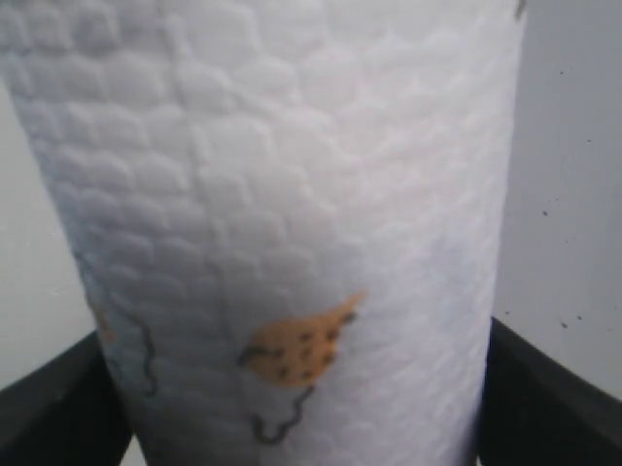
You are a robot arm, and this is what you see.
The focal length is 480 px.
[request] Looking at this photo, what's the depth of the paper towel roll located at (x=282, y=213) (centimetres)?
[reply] approx. 5.5 centimetres
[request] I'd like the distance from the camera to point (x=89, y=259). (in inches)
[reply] approx. 2.6 inches
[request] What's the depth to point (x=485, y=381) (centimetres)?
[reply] approx. 10.0 centimetres
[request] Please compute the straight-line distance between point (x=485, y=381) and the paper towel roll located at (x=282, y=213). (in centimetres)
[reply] approx. 7.0 centimetres
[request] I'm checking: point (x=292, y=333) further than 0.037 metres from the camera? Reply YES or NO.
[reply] YES
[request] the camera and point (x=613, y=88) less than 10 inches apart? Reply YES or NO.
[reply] NO
